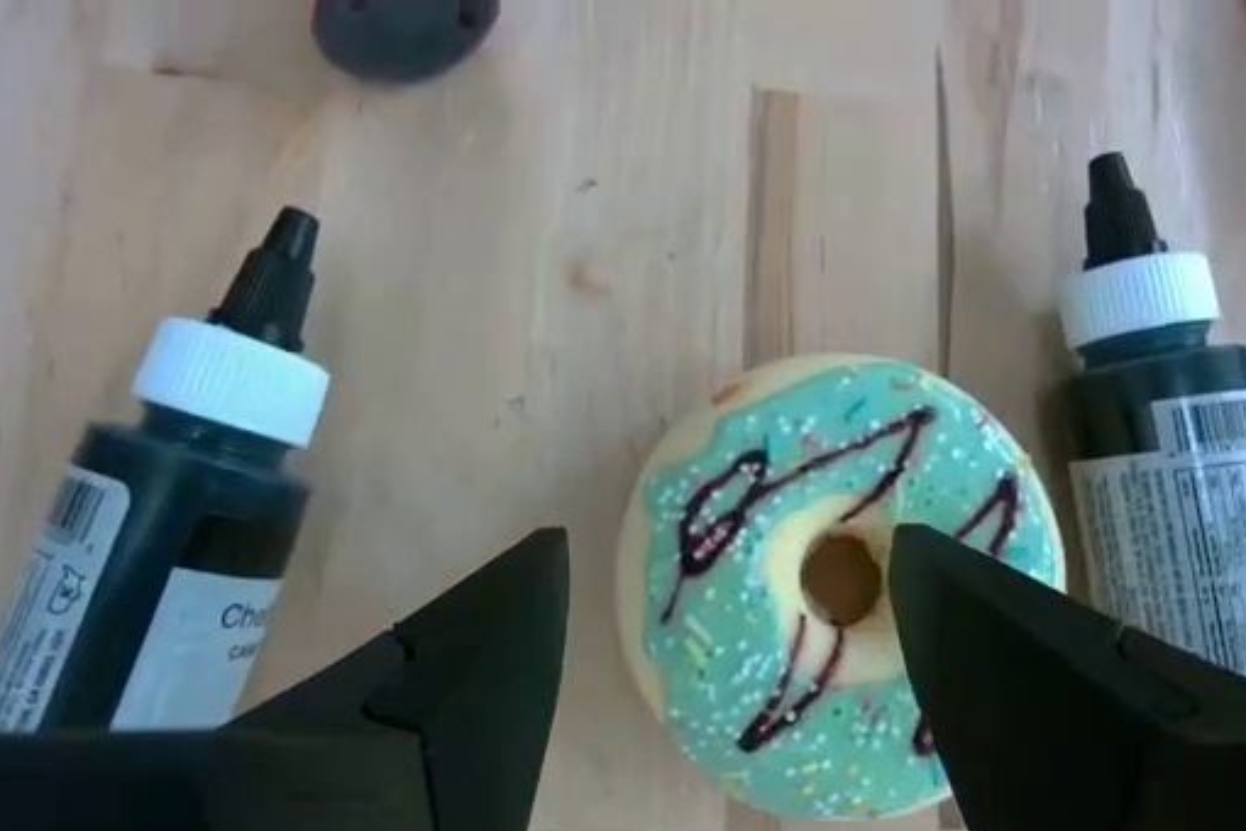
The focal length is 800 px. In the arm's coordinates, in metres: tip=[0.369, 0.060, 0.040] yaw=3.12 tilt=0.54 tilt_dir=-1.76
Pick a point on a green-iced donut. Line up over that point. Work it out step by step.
Green-iced donut: at (836, 587)
Going straight down, the gripper lands at: (726, 569)
Error right in the picture ≈ 0.024 m
Error up in the picture ≈ -0.003 m
Picture right, in the arm's axes = (cos(yaw), sin(yaw)) = (cos(3.12), sin(3.12)) = (-1.000, 0.022)
Picture up, in the arm's axes = (-sin(yaw), cos(yaw)) = (-0.022, -1.000)
Move = error right * picture right + error up * picture up = 0.024 * (-1.000, 0.022) + (-0.003) * (-0.022, -1.000) = (-0.024, 0.004) m
Goal = tip + move = (0.369, 0.060) + (-0.024, 0.004) = (0.345, 0.064) m
Distance to move = sqrt((-0.024)^2 + 0.004^2) = 0.024 m
Lined up already (within 0.02 m)? 0.024 >= 0.02, so no
